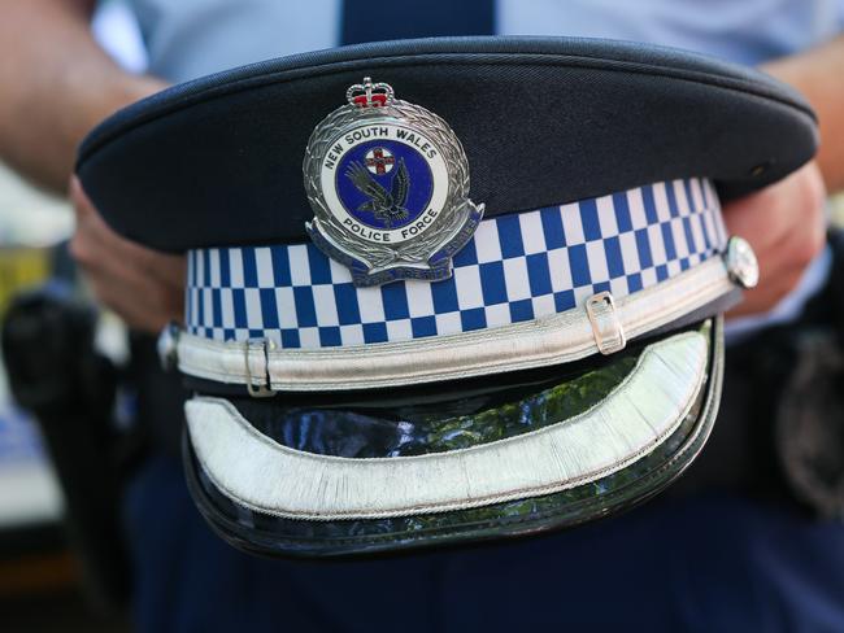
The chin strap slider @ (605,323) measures 0.9 cm across.
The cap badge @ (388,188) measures 5.5 cm across.
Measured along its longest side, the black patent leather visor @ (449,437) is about 17.2 cm.
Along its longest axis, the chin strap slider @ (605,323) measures 2.0 cm.
